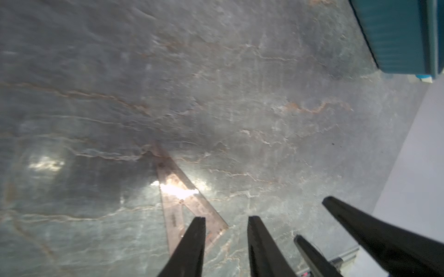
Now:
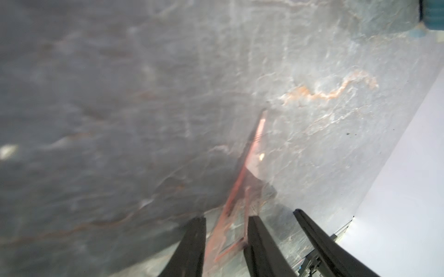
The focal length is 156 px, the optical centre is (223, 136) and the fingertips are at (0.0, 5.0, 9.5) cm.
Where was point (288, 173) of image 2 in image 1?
[287, 164]
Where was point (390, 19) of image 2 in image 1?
[350, 66]
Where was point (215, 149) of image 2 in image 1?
[243, 132]
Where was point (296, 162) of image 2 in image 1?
[292, 156]
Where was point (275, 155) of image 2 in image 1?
[277, 145]
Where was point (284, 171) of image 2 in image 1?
[284, 161]
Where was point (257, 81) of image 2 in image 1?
[266, 96]
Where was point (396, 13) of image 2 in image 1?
[354, 63]
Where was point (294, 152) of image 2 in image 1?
[290, 147]
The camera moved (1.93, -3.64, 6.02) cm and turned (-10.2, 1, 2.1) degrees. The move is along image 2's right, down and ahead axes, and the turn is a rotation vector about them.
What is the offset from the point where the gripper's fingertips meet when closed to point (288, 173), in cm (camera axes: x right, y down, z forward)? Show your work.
Match in image 1: (287, 164)
Lens distortion: small
Corrected for the turn = (287, 164) rotated by (10.2, -1, -2.1) degrees = (283, 134)
Parallax in y = 134 − 173 = -39 px
Pixels from centre = 134 − 136 = -2 px
Depth = (focal length × move down − pixels from centre × move ahead) / parallax = (156 × (-3.64) − (-2) × 6.02) / (-39) = (-567.84 − (-12.04)) / (-39) = -555.8 / (-39) = 14.3 cm
Right of the camera ≈ 6.0 cm
Down from the camera ≈ 3.2 cm
Offset = (right, down, depth) − fingertips = (6.0, 3.2, 14.3) − (0.0, 5.0, 9.5) = (6.0, -1.8, 4.8) cm
Between the fingers? no
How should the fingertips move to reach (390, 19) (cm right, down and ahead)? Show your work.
Match in image 1: (350, 66)
Lens distortion: small
Corrected for the turn = (350, 66) rotated by (10.2, -1, -2.1) degrees = (355, 25)
Parallax in x = 355 − 390 = -35 px
Pixels from centre = 355 − 223 = 132 px
Depth = (focal length × move right − pixels from centre × move ahead) / parallax = (156 × 1.93 − 132 × 6.02) / (-35) = (301.08 − 794.64) / (-35) = -493.56 / (-35) = 14.1 cm
Right of the camera ≈ 15.1 cm
Down from the camera ≈ -10.0 cm
Offset = (right, down, depth) − fingertips = (15.1, -10.0, 14.1) − (0.0, 5.0, 9.5) = (15.1, -15.0, 4.6) cm
Between the fingers? no
